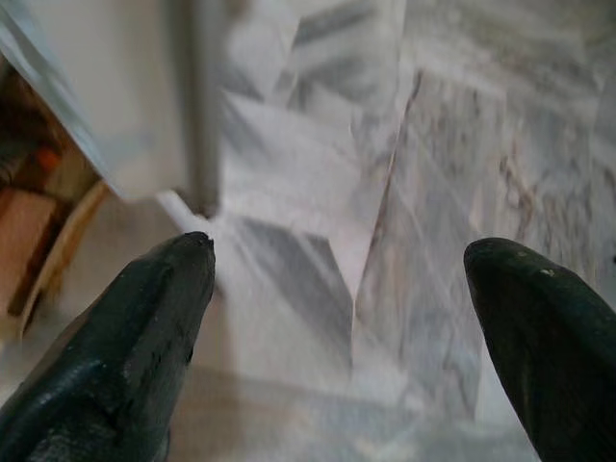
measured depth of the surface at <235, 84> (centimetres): 96.5
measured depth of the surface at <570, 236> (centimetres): 103.9
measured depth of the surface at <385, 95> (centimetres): 107.0
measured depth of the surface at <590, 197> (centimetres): 112.0
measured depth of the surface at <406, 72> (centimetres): 113.0
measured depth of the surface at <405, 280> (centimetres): 87.1
